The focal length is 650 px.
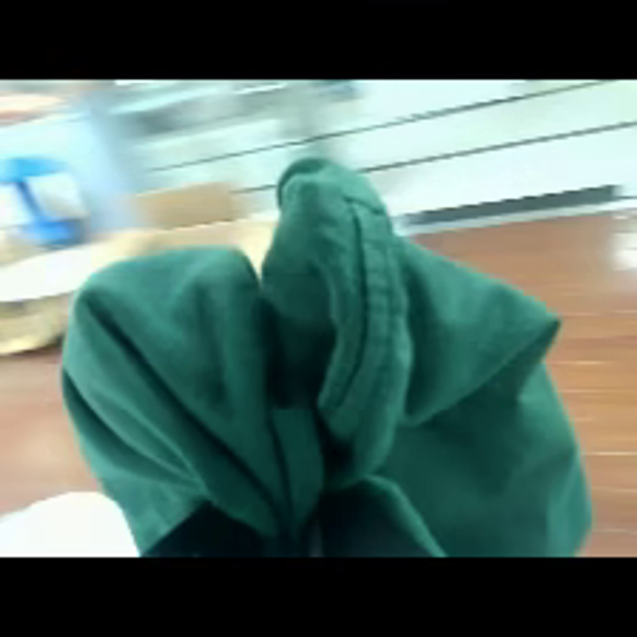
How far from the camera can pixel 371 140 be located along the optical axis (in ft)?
4.828
